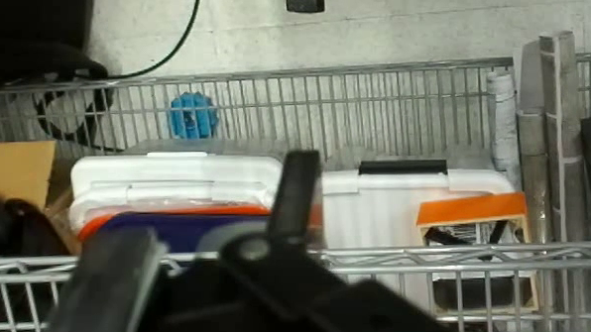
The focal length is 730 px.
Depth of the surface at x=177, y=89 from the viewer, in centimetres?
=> Looks like 131.0 centimetres.
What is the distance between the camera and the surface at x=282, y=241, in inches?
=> 4.8 inches, roughly.
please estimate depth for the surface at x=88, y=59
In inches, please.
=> It's 49.7 inches away.
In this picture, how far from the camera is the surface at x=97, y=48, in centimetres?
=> 135.5 centimetres.
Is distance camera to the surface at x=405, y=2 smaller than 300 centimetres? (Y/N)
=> Y
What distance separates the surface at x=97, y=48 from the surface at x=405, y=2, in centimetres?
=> Approximately 56.4 centimetres.
